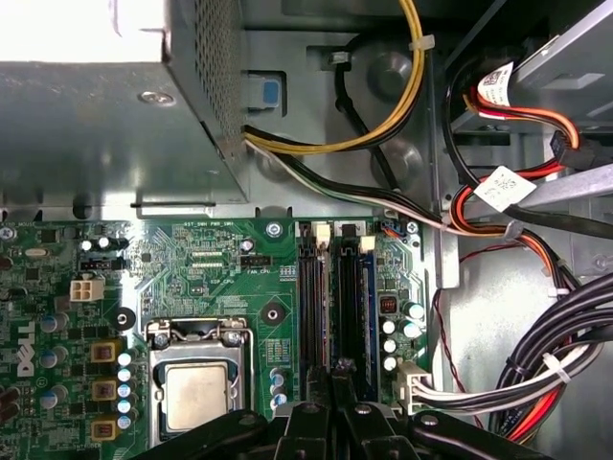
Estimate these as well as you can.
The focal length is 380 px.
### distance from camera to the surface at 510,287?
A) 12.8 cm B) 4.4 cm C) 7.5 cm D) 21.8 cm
D)

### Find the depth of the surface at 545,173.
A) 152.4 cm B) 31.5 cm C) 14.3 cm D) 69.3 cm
C)

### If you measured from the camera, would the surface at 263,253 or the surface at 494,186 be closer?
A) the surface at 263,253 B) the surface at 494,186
B)

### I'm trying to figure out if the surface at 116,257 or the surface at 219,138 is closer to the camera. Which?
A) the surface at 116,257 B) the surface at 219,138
B)

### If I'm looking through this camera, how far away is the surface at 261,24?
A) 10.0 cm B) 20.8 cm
B)

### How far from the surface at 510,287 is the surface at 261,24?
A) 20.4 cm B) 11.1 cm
A)

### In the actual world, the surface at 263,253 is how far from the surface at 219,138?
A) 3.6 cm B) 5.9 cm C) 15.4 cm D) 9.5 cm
D)

